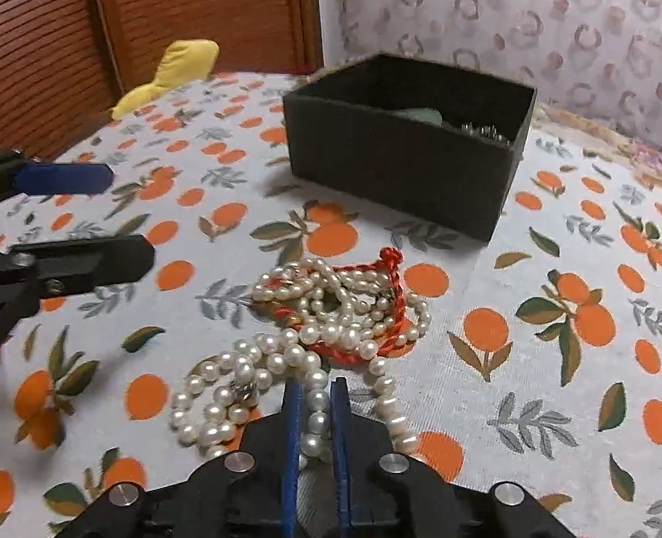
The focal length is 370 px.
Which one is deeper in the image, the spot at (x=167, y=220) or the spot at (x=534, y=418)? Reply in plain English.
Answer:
Comparing how far the spot at (x=534, y=418) and the spot at (x=167, y=220) are from the camera, the farther is the spot at (x=167, y=220).
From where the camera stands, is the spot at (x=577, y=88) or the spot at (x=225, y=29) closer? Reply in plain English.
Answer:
Looking at the spot at (x=577, y=88) and the spot at (x=225, y=29), the camera sits closer to the spot at (x=225, y=29).
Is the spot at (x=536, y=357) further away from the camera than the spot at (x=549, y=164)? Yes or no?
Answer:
No.
